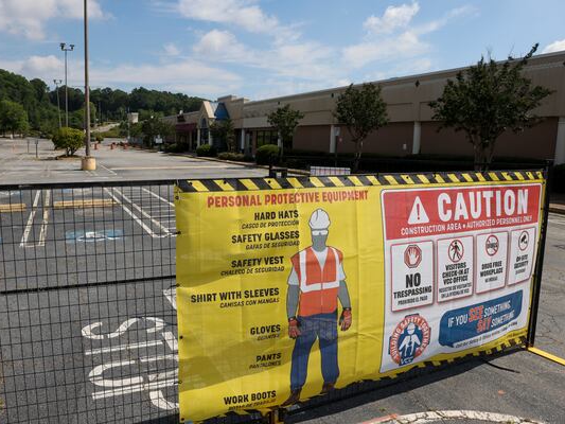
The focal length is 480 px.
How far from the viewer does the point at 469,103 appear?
20591mm

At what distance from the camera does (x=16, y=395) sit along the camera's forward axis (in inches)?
156

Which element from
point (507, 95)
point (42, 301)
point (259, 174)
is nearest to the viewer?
point (42, 301)

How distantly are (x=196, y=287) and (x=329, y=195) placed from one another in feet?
4.07

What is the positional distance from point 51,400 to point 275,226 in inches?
95.0

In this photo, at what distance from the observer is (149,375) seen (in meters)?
4.44

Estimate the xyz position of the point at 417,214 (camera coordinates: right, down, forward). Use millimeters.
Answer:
(1178, 23, 4226)

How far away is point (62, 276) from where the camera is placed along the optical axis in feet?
26.2

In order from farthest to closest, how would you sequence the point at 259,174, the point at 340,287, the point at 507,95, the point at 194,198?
1. the point at 259,174
2. the point at 507,95
3. the point at 340,287
4. the point at 194,198

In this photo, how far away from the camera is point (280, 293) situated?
3.55 meters

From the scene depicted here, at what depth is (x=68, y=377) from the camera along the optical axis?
171 inches

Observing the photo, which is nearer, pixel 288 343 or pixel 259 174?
pixel 288 343

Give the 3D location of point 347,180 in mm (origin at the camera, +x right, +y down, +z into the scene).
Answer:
(518, -251, 3860)

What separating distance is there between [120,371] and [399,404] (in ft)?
8.40

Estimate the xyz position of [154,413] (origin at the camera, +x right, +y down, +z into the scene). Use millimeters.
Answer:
(-1033, 1626, 3848)

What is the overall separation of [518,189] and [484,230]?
0.69m

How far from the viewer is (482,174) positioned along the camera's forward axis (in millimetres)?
4694

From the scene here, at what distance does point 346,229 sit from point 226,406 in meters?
1.59

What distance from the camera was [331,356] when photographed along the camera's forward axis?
3.81 m

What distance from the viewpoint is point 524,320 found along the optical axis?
17.3ft

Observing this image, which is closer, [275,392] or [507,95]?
[275,392]

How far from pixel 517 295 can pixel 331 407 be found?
2.50m

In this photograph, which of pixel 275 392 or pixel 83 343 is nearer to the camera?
pixel 275 392
